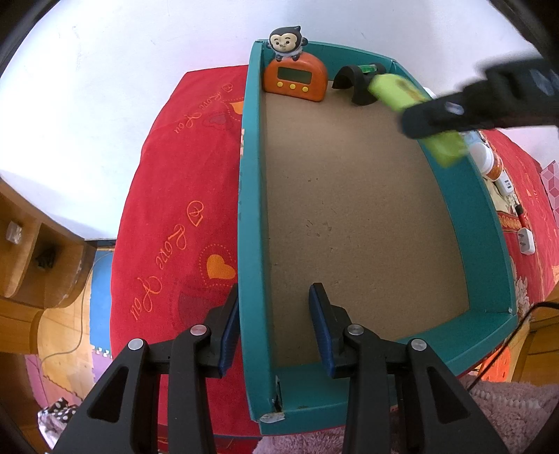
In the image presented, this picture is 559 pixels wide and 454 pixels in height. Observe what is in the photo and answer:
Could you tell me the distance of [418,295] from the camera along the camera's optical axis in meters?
0.127

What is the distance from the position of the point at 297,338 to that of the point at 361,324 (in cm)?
4.2

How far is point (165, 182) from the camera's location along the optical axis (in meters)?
0.165

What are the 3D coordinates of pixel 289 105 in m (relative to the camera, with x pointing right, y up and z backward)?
(0.009, 0.132, -0.194)

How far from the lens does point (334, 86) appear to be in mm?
208

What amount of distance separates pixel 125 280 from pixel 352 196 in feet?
0.623

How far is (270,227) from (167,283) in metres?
0.085

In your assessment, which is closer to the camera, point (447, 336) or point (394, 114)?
point (447, 336)

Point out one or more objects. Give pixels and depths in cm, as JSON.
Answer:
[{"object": "red cloth", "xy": [175, 210], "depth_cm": 15.6}]

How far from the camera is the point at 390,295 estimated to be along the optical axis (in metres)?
0.128

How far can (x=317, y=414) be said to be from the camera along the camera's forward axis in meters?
0.064

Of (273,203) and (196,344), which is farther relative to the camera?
(273,203)

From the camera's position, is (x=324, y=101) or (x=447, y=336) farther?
(x=324, y=101)

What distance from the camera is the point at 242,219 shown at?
0.300 feet

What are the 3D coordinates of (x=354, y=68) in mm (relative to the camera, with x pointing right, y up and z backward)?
(77, 171, -165)

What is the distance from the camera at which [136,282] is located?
13.6 centimetres

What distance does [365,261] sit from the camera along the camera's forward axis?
0.449 ft

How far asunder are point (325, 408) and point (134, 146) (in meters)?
0.494
